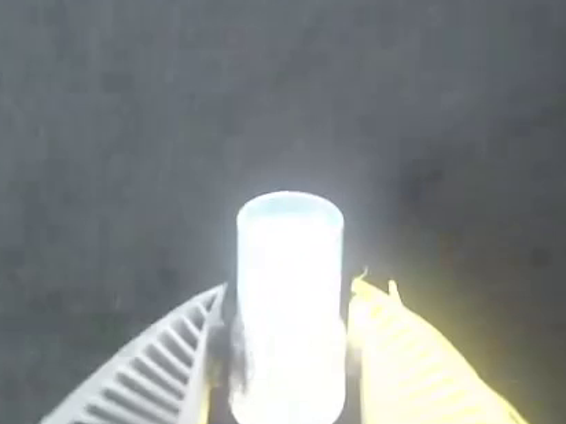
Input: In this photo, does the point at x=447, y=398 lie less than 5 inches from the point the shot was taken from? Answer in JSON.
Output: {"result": true}
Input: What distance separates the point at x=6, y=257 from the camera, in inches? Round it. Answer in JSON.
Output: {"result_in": 8}
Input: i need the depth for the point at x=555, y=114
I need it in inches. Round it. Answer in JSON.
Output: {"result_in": 7}
